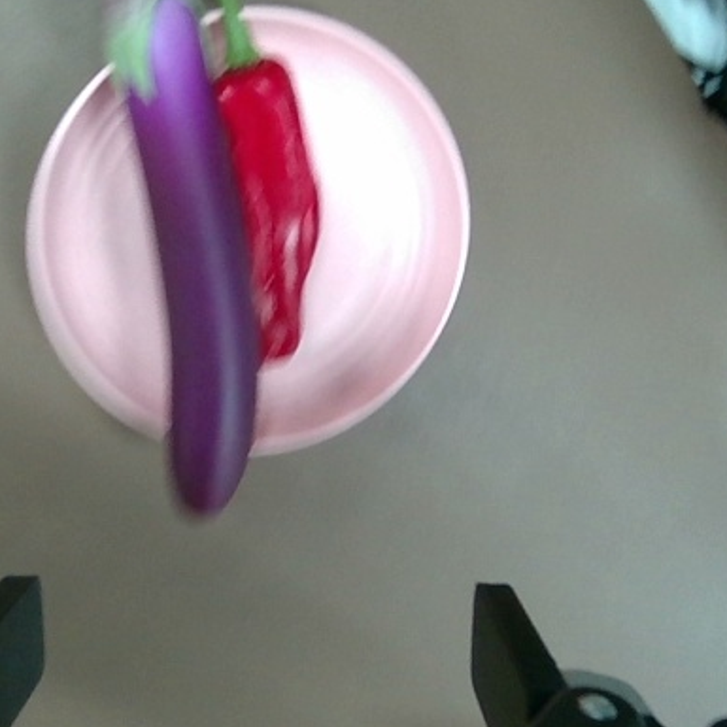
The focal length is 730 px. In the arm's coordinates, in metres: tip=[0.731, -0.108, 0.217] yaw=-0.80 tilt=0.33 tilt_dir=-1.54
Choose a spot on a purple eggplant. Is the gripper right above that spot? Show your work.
Purple eggplant: at (195, 265)
Going straight down, the gripper lands at: (185, 384)
Offset right in the picture ≈ 0.008 m
Offset up in the picture ≈ 0.051 m
Picture right, in the arm's axes = (cos(yaw), sin(yaw)) = (cos(-0.80), sin(-0.80)) = (0.697, -0.717)
Picture up, in the arm's axes = (-sin(yaw), cos(yaw)) = (0.717, 0.697)
Move = offset right · picture right + offset up · picture up = 0.008 · (0.697, -0.717) + 0.051 · (0.717, 0.697) = (0.042, 0.030) m
Target = tip + move = (0.731, -0.108) + (0.042, 0.030) = (0.773, -0.078) m
Length of the move = √(0.042² + 0.030²) = 0.052 m
Lined up (within 0.02 m)? 0.052 ≥ 0.02, so no
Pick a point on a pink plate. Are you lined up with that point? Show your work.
Pink plate: at (393, 265)
Going straight down, the gripper lands at: (185, 384)
Offset right in the picture ≈ 0.110 m
Offset up in the picture ≈ 0.036 m
Picture right, in the arm's axes = (cos(yaw), sin(yaw)) = (cos(-0.80), sin(-0.80)) = (0.697, -0.717)
Picture up, in the arm's axes = (-sin(yaw), cos(yaw)) = (0.717, 0.697)
Move = offset right · picture right + offset up · picture up = 0.110 · (0.697, -0.717) + 0.036 · (0.717, 0.697) = (0.102, -0.054) m
Target = tip + move = (0.731, -0.108) + (0.102, -0.054) = (0.833, -0.162) m
Length of the move = √(0.102² + (-0.054)²) = 0.115 m
Lined up (within 0.02 m)? 0.115 ≥ 0.02, so no
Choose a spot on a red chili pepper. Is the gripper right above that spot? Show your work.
Red chili pepper: at (270, 201)
Going straight down, the gripper lands at: (185, 384)
Offset right in the picture ≈ 0.043 m
Offset up in the picture ≈ 0.074 m
Picture right, in the arm's axes = (cos(yaw), sin(yaw)) = (cos(-0.80), sin(-0.80)) = (0.697, -0.717)
Picture up, in the arm's axes = (-sin(yaw), cos(yaw)) = (0.717, 0.697)
Move = offset right · picture right + offset up · picture up = 0.043 · (0.697, -0.717) + 0.074 · (0.717, 0.697) = (0.083, 0.021) m
Target = tip + move = (0.731, -0.108) + (0.083, 0.021) = (0.814, -0.087) m
Length of the move = √(0.083² + 0.021²) = 0.086 m
Lined up (within 0.02 m)? 0.086 ≥ 0.02, so no
